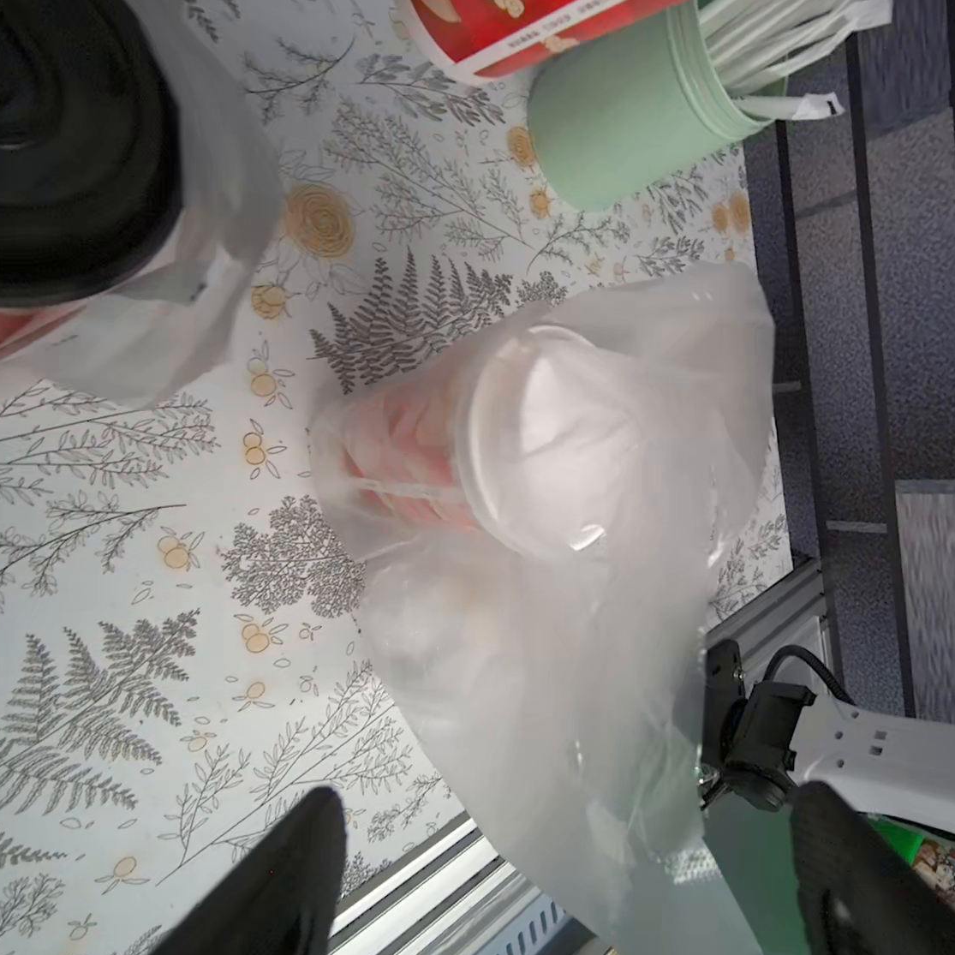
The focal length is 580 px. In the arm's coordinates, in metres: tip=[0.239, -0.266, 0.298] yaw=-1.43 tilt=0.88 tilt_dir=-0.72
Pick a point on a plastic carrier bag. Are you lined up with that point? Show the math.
Plastic carrier bag: at (538, 480)
Going straight down, the gripper lands at: (200, 611)
Gap right in the image ≈ 0.063 m
Gap up in the image ≈ 0.058 m
Image right, in the arm's axes = (cos(yaw), sin(yaw)) = (cos(-1.43), sin(-1.43)) = (0.140, -0.990)
Image up, in the arm's axes = (-sin(yaw), cos(yaw)) = (0.990, 0.140)
Move = gap right · image right + gap up · image up = 0.063 · (0.140, -0.990) + 0.058 · (0.990, 0.140) = (0.066, -0.054) m
Target = tip + move = (0.239, -0.266) + (0.066, -0.054) = (0.305, -0.320) m
Distance to move = √(0.066² + (-0.054)²) = 0.085 m
Lined up (within 0.02 m)? 0.085 ≥ 0.02, so no
